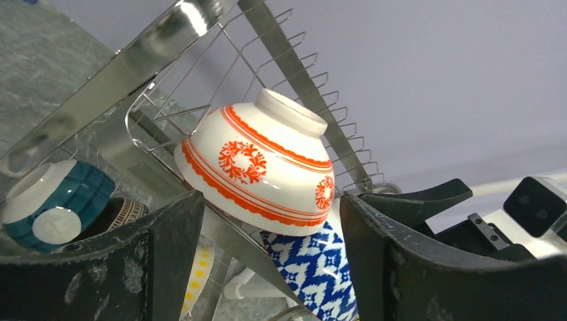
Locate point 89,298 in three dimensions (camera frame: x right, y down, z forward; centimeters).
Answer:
(-4.2, 2.9, 6.2)

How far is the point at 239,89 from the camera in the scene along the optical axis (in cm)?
64.5

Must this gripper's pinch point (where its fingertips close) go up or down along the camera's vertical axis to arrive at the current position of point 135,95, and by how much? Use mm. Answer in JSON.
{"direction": "up", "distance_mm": 56}

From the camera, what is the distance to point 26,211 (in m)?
0.294

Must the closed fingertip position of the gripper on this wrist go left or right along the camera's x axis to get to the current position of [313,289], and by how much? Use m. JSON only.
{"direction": "right", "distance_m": 0.026}

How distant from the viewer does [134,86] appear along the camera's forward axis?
16.9 cm

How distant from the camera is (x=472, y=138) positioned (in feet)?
2.365

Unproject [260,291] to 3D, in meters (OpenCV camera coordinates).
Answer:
(-0.045, 0.263, 0.584)

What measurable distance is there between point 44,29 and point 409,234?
24.37 inches

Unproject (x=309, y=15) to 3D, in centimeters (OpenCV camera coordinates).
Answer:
(4.6, -25.1, 49.2)

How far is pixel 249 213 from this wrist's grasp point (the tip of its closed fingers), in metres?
0.015

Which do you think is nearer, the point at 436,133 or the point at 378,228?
the point at 378,228

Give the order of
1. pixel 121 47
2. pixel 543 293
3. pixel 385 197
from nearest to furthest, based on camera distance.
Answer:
pixel 543 293
pixel 385 197
pixel 121 47

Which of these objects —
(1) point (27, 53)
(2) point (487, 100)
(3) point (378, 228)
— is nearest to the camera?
(3) point (378, 228)

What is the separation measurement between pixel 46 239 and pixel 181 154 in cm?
25.8

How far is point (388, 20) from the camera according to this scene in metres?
0.493

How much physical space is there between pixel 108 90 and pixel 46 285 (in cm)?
15.5

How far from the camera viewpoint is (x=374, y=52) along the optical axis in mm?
545

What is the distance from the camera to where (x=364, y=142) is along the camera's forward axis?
0.756 m

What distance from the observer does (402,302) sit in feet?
0.233

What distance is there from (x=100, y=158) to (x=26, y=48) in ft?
0.636

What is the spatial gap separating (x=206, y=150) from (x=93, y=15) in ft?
1.741

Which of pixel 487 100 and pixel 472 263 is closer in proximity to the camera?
pixel 472 263

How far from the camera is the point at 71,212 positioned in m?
0.307

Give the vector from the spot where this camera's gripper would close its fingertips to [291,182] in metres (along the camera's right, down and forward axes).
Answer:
(0.011, -0.006, 0.006)

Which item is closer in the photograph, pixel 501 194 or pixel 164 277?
pixel 164 277

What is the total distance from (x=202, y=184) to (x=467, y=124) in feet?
2.396
